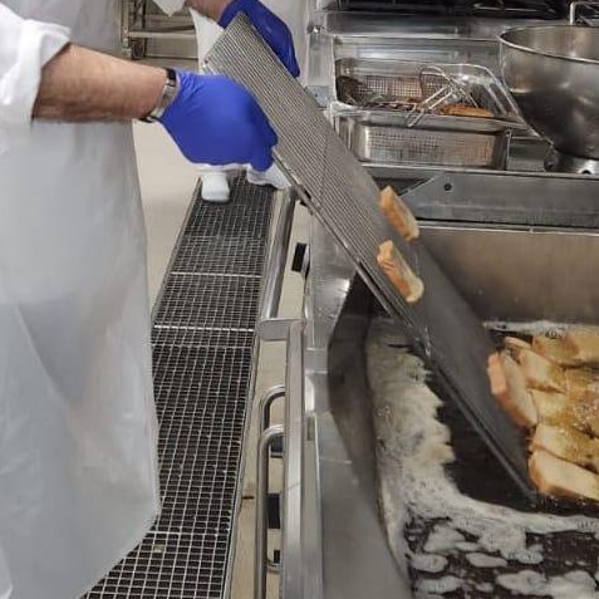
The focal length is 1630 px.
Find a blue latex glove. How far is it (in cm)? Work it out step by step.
Pixel: (217, 123)
Opposite edges: (176, 97), (270, 155)
Apparent size = sqrt((270 - 176)**2 + (155 - 97)**2) = 110 px
Actual size ~ 14.8 cm
Distance = focal length * actual size / apparent size = 1630 * 14.8 / 110 = 219.3 cm
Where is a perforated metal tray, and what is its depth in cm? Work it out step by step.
Pixel: (366, 235)
Opposite edges: (229, 30), (533, 496)
Apparent size = sqrt((533 - 229)**2 + (496 - 30)**2) = 556 px
Actual size ~ 77.0 cm
Distance = focal length * actual size / apparent size = 1630 * 77.0 / 556 = 225.7 cm
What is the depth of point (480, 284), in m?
2.569
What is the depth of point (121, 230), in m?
2.459
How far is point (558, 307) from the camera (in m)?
2.591
